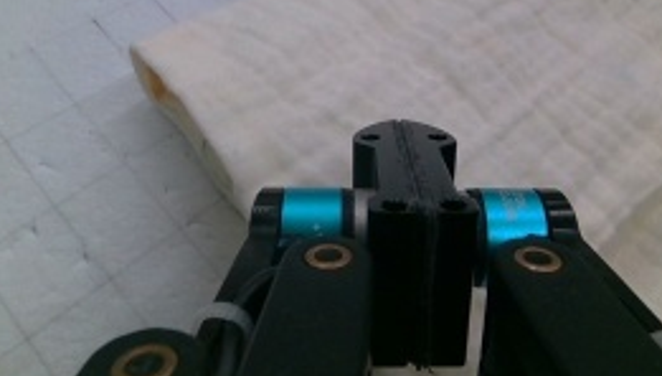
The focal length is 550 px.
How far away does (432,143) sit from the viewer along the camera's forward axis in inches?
4.12

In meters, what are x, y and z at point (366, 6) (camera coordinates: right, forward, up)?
(0.012, 0.183, 0.062)

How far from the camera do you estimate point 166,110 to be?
15.3cm

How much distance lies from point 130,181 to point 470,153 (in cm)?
9.5

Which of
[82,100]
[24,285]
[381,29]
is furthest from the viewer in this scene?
[381,29]

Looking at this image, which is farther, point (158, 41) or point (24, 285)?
point (158, 41)

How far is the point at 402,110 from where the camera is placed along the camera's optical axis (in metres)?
0.17

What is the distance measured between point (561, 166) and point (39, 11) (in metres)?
0.17

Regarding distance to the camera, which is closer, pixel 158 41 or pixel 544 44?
pixel 158 41

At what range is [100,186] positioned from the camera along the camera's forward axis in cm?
14.2

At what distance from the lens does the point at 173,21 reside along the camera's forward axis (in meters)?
0.17

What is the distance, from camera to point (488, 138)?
6.56 inches

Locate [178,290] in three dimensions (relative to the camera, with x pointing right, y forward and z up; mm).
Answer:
(-36, 134, -24)

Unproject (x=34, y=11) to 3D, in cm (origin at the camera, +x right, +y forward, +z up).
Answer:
(-8.9, 16.3, 5.3)

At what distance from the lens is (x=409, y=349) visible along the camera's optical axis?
0.09 metres

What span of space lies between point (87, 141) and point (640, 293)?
157mm

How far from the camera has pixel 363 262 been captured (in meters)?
0.07

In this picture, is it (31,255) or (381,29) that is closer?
(31,255)

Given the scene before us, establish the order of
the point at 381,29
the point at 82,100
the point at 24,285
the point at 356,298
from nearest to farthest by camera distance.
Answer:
the point at 356,298 < the point at 24,285 < the point at 82,100 < the point at 381,29

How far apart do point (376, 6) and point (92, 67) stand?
0.304ft

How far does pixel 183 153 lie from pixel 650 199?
143 mm

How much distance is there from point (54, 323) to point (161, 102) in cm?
6.2

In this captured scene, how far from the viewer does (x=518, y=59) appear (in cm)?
18.5
